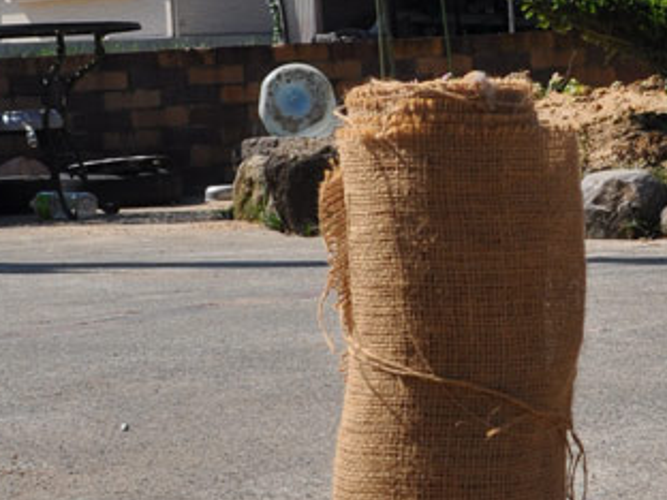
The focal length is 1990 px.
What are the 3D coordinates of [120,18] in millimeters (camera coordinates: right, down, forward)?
(-3848, -4203, 36645)

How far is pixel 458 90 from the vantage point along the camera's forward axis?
3.66 m

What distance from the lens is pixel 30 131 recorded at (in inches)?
846

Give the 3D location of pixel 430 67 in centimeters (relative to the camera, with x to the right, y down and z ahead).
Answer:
(98, -183, 1999)

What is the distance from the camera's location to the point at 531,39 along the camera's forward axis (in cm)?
1931

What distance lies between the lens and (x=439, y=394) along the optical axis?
3.68 meters

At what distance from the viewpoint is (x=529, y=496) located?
12.2 feet

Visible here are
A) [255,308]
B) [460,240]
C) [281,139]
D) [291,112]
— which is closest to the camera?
[460,240]

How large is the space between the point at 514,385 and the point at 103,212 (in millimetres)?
16869

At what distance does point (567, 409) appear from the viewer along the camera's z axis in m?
3.77

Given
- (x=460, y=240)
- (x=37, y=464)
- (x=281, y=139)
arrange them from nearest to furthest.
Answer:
(x=460, y=240) < (x=37, y=464) < (x=281, y=139)

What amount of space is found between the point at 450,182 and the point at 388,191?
0.13 meters

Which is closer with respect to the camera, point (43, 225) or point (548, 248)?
point (548, 248)

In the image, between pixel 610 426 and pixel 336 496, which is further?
pixel 610 426

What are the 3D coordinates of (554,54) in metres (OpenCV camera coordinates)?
(2.14, -1.89, 19.19)

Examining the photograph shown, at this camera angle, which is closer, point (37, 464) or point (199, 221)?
point (37, 464)

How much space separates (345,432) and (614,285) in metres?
7.42

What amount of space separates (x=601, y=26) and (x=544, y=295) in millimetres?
13206

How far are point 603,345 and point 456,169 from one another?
520 cm

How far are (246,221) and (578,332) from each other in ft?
44.6

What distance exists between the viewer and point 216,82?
848 inches

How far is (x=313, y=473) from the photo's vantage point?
20.7 feet

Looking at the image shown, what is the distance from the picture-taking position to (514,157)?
365 cm
